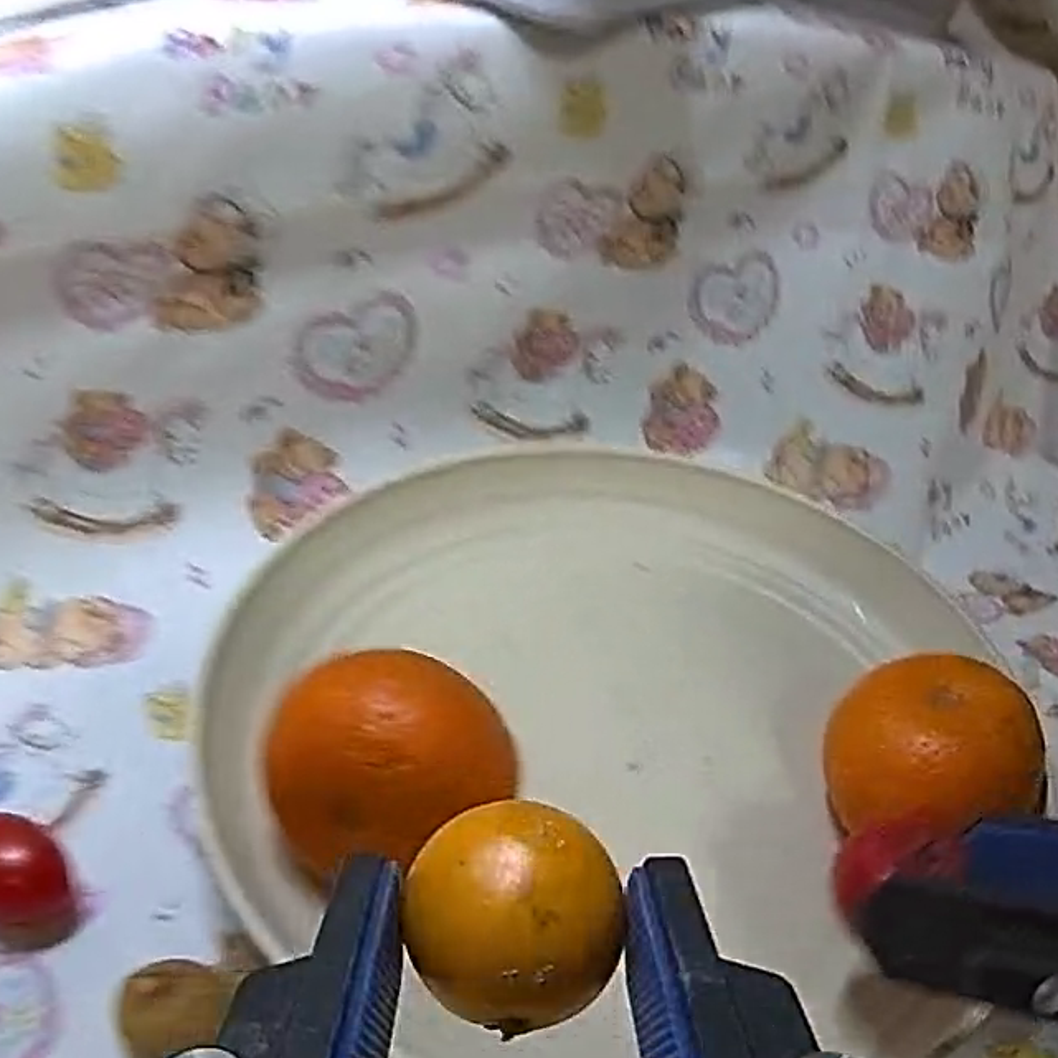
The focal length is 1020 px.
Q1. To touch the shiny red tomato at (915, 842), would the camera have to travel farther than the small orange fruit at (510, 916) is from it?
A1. Yes

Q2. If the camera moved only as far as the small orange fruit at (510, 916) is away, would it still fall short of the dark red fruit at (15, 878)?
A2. Yes

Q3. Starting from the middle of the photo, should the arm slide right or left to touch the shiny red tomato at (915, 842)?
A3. Right

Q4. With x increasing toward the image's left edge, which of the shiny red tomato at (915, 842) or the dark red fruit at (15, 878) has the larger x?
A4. The dark red fruit

